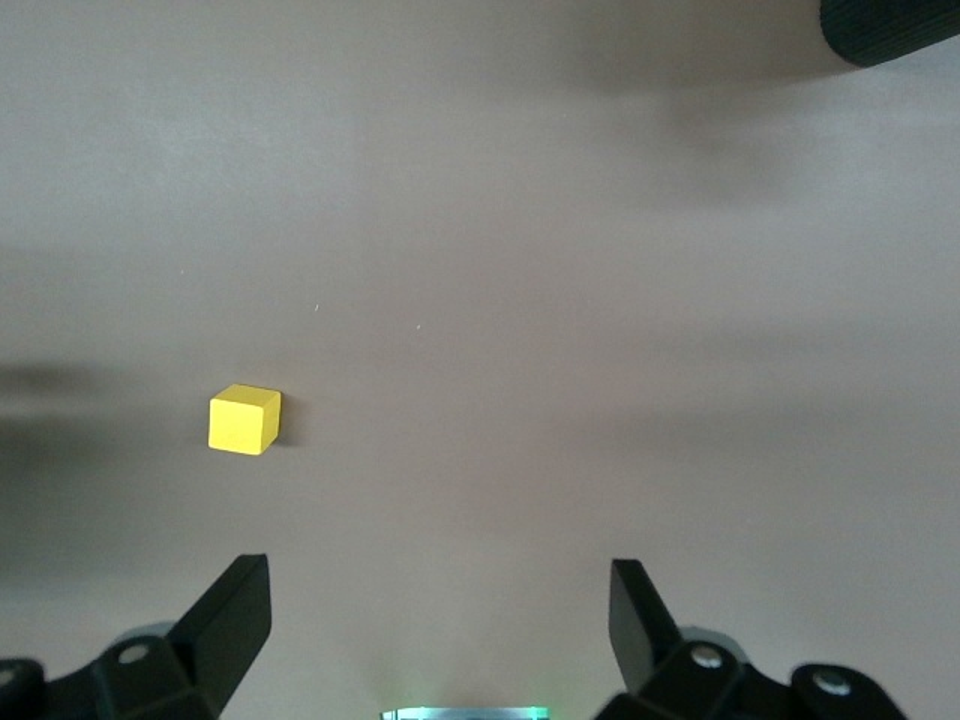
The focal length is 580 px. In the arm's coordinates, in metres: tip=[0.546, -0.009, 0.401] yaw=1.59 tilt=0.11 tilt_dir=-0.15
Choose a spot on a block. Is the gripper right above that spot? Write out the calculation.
Block: pixel (245, 413)
Spot straight below the gripper: (475, 330)
Error right in the image ≈ -0.210 m
Error up in the image ≈ -0.065 m
Image right, in the arm's axes = (cos(yaw), sin(yaw)) = (cos(1.59), sin(1.59)) = (-0.019, 1.000)
Image up, in the arm's axes = (-sin(yaw), cos(yaw)) = (-1.000, -0.019)
Move = error right * image right + error up * image up = -0.210 * (-0.019, 1.000) + (-0.065) * (-1.000, -0.019) = (0.069, -0.209) m
Target = tip + move = (0.546, -0.009) + (0.069, -0.209) = (0.615, -0.218) m
Distance to move = sqrt(0.069^2 + (-0.209)^2) = 0.220 m
Lined up (within 0.02 m)? 0.220 >= 0.02, so no
